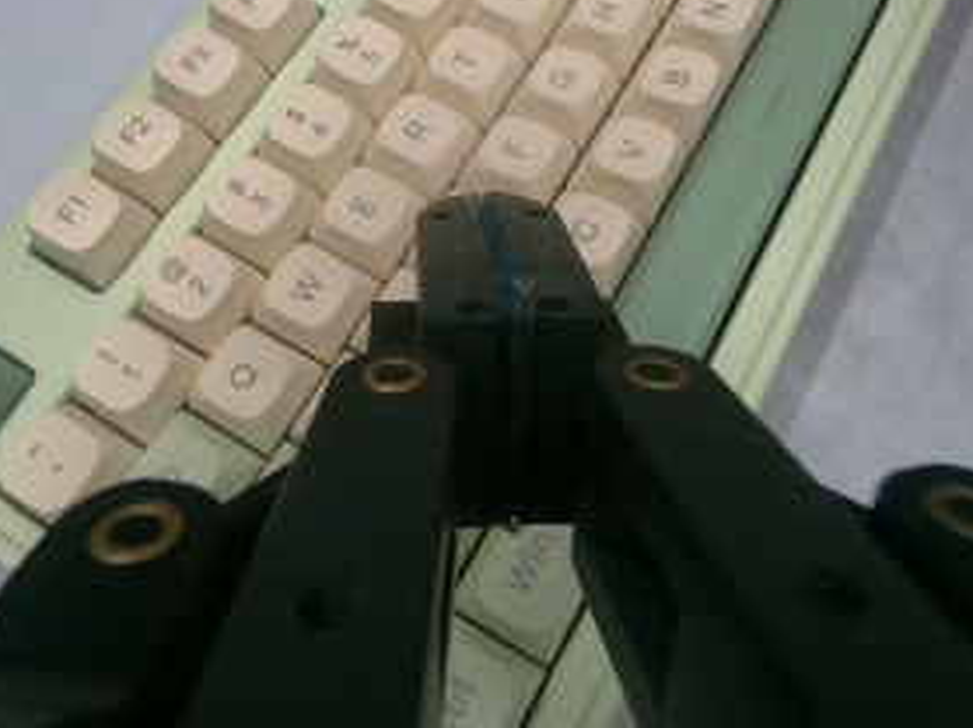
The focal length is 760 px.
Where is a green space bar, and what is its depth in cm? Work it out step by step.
Location: (673, 299)
Opposite edges: (725, 98), (812, 143)
Span in pixels = √((812 - 725)² + (143 - 98)²) = 98 px
Physical span ≈ 1.8 cm
Distance from the camera = focal length · physical span / span in pixels = 760 · 1.8 / 98 = 14.0 cm
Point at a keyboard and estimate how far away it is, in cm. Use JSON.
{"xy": [617, 54], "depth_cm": 15.1}
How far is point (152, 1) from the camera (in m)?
0.214
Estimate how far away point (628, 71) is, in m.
0.152
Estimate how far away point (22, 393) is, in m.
0.136
